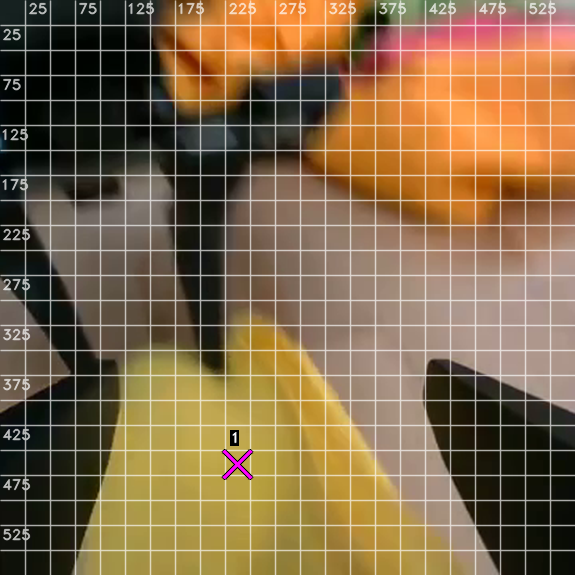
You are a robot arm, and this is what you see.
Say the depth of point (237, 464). 0.164 m.
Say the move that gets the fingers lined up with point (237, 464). 0.010 m left and 0.054 m down.
